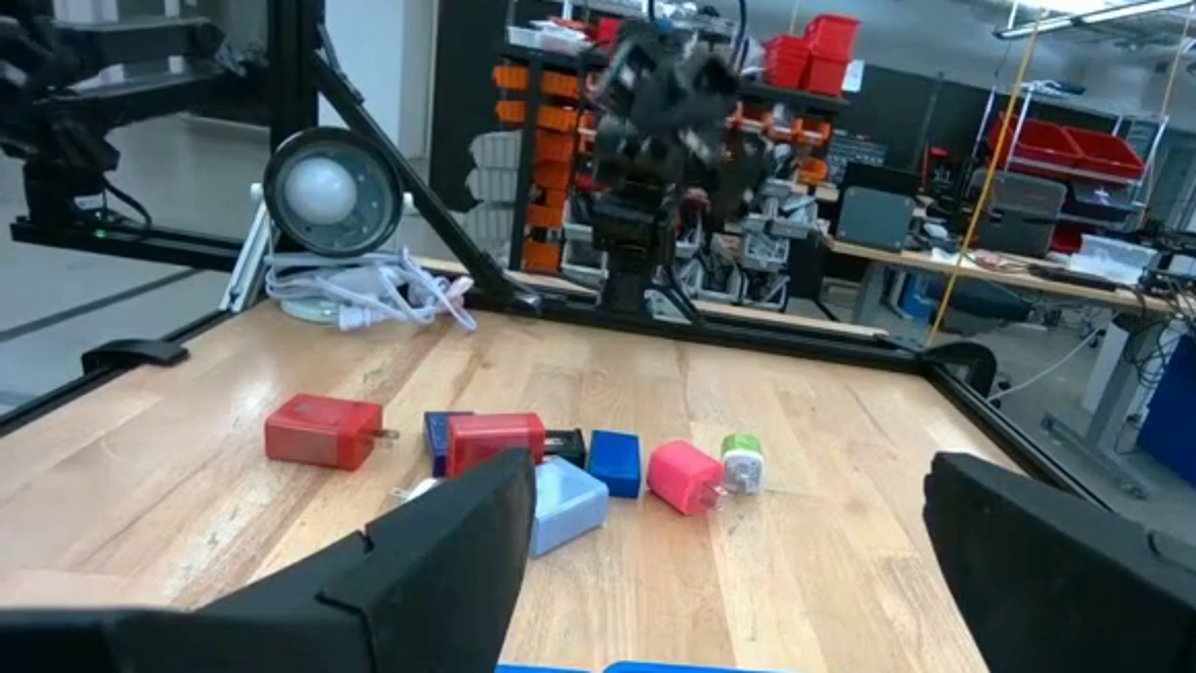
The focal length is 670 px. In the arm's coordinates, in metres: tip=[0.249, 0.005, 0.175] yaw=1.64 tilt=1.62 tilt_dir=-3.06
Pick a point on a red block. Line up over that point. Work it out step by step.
Red block: pixel (482, 435)
Going straight down, the gripper lands: below the image
Gap right in the image ≈ -0.097 m
Gap up in the image ≈ 0.263 m
Image right, in the arm's axes = (cos(yaw), sin(yaw)) = (cos(1.64), sin(1.64)) = (-0.069, 0.998)
Image up, in the arm's axes = (-sin(yaw), cos(yaw)) = (-0.998, -0.069)
Move = gap right · image right + gap up · image up = -0.097 · (-0.069, 0.998) + 0.263 · (-0.998, -0.069) = (-0.256, -0.115) m
Target = tip + move = (0.249, 0.005) + (-0.256, -0.115) = (-0.007, -0.110) m
Length of the move = √((-0.256)² + (-0.115)²) = 0.281 m
Lined up already (within 0.02 m)? 0.281 ≥ 0.02, so no
